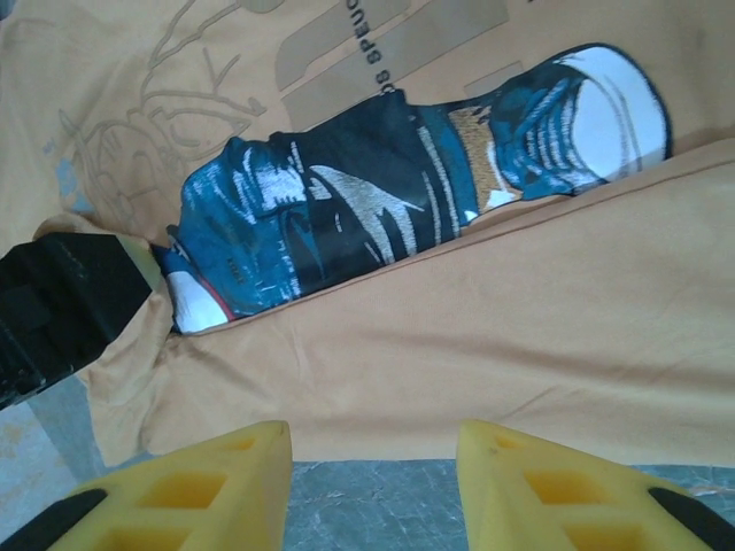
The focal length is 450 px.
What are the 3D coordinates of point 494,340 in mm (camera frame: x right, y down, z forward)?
(52, 29, 191)

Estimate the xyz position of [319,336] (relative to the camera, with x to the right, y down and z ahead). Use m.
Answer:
(-0.029, 0.036, 0.247)

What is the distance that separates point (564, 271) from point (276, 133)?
0.140 metres

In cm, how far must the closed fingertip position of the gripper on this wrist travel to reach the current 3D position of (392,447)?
16.9

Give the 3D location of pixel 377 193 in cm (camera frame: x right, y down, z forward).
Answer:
(0.2, -3.4, 19.4)

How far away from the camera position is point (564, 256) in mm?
162

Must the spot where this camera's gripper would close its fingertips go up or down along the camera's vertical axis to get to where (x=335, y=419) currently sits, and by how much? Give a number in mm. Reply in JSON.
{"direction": "down", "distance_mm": 53}

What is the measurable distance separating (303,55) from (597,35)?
0.112m

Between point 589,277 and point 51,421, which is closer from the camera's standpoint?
point 589,277

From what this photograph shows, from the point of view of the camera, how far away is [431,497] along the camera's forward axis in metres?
0.249

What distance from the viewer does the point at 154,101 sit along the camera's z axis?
9.67 inches

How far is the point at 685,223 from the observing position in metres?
0.139

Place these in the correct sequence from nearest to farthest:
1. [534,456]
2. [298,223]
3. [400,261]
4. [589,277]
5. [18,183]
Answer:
[534,456] → [589,277] → [400,261] → [298,223] → [18,183]

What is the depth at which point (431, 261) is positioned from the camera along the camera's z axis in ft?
0.631

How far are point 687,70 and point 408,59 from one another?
0.088 m

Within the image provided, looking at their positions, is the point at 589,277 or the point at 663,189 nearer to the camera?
the point at 663,189

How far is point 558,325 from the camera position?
17.3 centimetres

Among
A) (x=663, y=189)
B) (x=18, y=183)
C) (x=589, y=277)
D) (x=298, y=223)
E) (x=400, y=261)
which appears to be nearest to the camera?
(x=663, y=189)

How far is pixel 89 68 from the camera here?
0.867 feet

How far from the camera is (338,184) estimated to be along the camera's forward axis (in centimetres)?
20.3

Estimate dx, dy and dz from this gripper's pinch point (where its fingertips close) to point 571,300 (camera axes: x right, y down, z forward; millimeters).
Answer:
(74, -25, 74)

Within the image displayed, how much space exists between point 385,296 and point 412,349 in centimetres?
2.9

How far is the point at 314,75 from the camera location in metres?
0.188

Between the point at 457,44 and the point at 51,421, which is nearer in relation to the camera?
the point at 457,44

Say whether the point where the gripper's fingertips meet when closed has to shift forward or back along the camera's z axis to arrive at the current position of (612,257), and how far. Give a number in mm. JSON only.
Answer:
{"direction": "forward", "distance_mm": 61}

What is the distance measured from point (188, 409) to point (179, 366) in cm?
4.2

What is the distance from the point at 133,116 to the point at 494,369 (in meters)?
0.243
